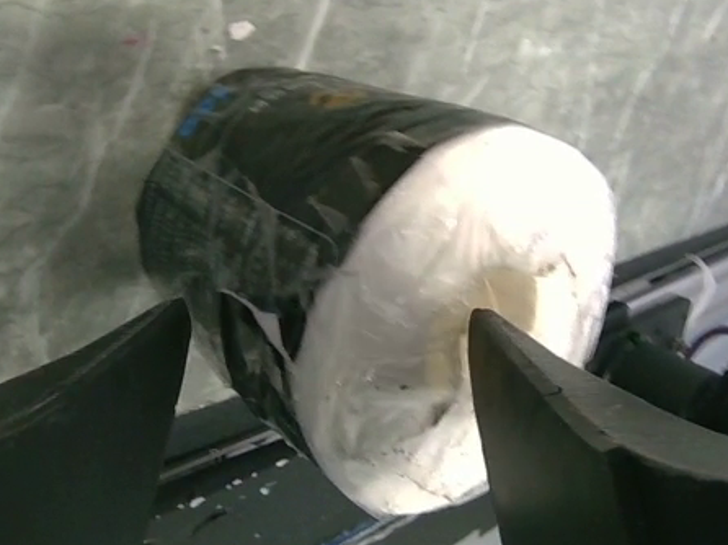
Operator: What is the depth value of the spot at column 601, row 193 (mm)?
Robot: I'd estimate 155 millimeters.
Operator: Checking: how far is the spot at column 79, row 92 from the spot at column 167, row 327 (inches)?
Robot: Approximately 3.2 inches.
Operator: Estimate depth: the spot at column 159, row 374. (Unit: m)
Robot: 0.129 meters or so.
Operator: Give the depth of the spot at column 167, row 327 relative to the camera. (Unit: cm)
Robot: About 13.5 centimeters.
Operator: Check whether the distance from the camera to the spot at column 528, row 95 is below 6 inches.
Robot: no
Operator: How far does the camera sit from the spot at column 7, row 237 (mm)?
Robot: Roughly 174 millimeters from the viewpoint.
